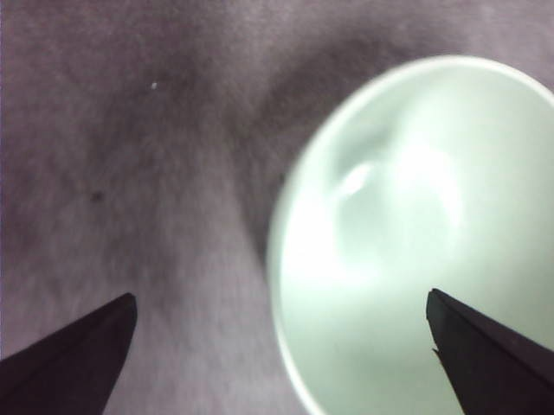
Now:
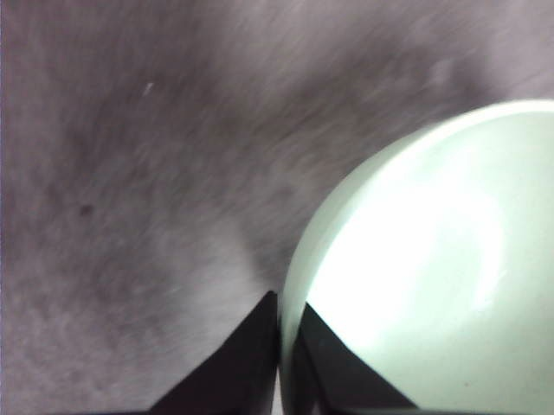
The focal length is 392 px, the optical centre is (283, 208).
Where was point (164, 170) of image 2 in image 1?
[169, 160]
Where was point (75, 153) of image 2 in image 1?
[88, 144]
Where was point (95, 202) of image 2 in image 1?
[106, 189]
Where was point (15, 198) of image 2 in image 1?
[32, 186]
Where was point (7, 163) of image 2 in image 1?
[26, 154]
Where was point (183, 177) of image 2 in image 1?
[186, 167]
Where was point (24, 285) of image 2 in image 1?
[39, 267]
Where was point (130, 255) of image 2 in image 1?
[137, 239]
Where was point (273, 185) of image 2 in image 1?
[269, 174]
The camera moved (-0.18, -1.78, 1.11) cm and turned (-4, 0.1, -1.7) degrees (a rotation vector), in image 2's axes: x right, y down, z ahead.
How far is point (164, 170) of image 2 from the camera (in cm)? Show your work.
Same point in image 1: (169, 160)
Lens distortion: small
With the camera's turn undone = (169, 160) rotated by (4, -0.1, 1.7) degrees = (169, 128)
Shift in y = 128 - 170 = -42 px
Pixels from centre = 128 - 208 = -80 px
Depth = (focal length · move down - pixels from centre · move ahead) / shift = (392 · (-1.78) - (-80) · 1.11) / (-42) = (-697.76 - (-88.8)) / (-42) = -608.96 / (-42) = 14.5 cm
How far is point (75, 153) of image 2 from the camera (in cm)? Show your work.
Same point in image 1: (88, 144)
Lens distortion: small
With the camera's turn undone = (88, 144) rotated by (4, -0.1, 1.7) degrees = (87, 110)
Shift in y = 110 - 153 = -43 px
Pixels from centre = 110 - 208 = -98 px
Depth = (focal length · move down - pixels from centre · move ahead) / shift = (392 · (-1.78) - (-98) · 1.11) / (-43) = (-697.76 - (-108.78)) / (-43) = -588.98 / (-43) = 13.7 cm
